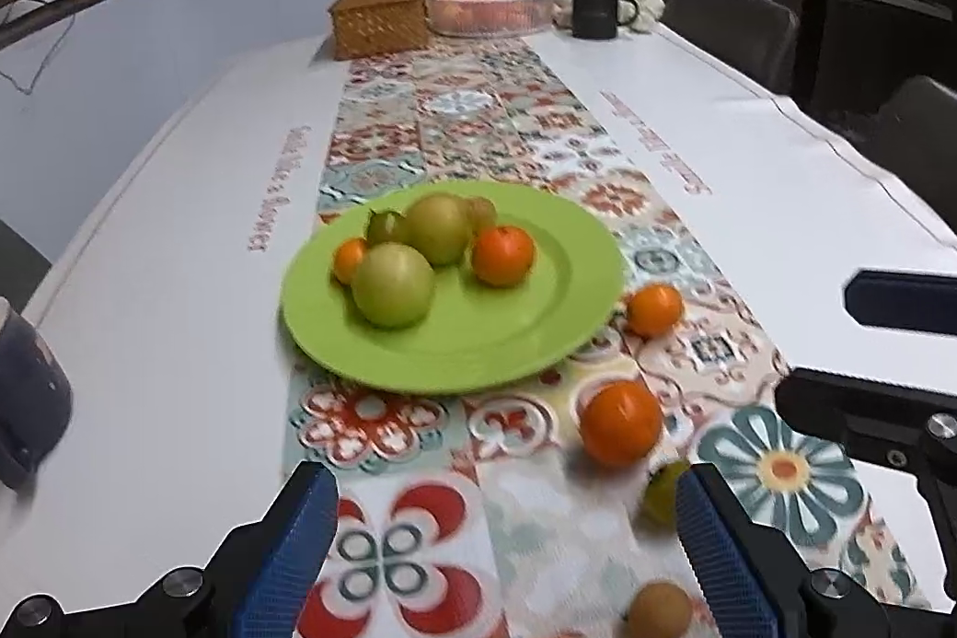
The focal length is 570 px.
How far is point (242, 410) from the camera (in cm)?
29.8
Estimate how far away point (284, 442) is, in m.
0.28
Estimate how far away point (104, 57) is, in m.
1.14
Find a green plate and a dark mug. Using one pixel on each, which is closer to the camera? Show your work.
Green plate: pixel (478, 335), depth ≈ 33.0 cm
Dark mug: pixel (29, 423), depth ≈ 25.0 cm
Depths: 25.0 < 33.0
Closer: dark mug
